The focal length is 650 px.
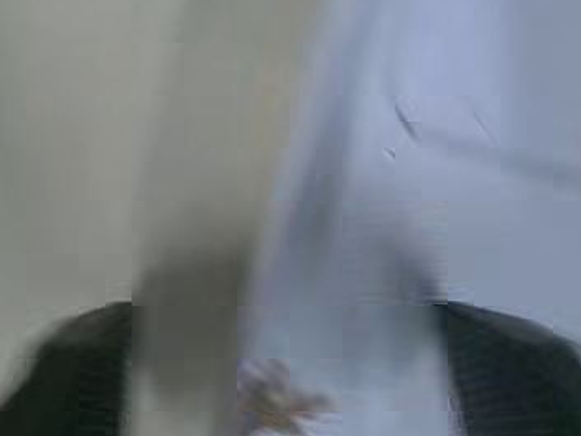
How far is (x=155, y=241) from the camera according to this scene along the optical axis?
0.104 metres

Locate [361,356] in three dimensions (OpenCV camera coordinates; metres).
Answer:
(0.011, 0.022, 0.103)

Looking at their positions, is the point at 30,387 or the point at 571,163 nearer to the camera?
the point at 30,387

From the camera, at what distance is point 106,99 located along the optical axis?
0.342 ft

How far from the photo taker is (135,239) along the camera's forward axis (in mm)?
104

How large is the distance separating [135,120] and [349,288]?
0.142ft

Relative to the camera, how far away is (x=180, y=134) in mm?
105

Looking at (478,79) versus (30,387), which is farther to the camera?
(478,79)

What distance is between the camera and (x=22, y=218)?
0.334 feet

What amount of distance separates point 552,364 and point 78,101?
7.8cm

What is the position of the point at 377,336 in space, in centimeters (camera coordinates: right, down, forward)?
(1.4, 1.9, 10.4)

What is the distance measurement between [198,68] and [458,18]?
0.041m

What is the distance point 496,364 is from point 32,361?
0.058 meters

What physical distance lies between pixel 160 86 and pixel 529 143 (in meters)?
0.059

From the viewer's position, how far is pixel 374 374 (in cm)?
10.4

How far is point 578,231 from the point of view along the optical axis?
109 mm

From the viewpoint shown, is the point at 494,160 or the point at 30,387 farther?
the point at 494,160

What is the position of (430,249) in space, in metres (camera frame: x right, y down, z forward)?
(0.022, 0.005, 0.105)

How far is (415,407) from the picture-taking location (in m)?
0.105

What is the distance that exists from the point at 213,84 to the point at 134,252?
3.0cm

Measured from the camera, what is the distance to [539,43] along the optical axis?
10.7 cm
